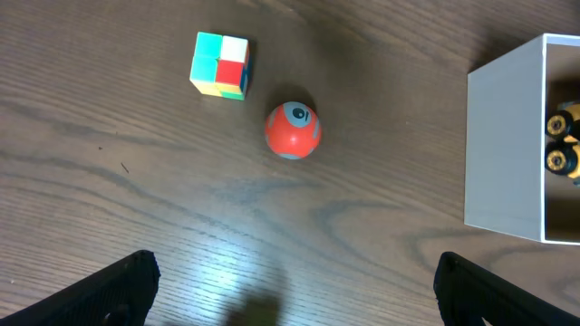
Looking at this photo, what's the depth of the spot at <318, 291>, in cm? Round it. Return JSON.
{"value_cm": 33}
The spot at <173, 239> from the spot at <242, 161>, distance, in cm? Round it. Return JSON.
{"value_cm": 11}
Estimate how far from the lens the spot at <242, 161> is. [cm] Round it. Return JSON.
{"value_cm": 33}
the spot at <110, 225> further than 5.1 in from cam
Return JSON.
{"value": true}
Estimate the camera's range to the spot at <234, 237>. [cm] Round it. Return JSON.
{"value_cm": 33}
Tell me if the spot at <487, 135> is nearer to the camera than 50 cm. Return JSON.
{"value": true}
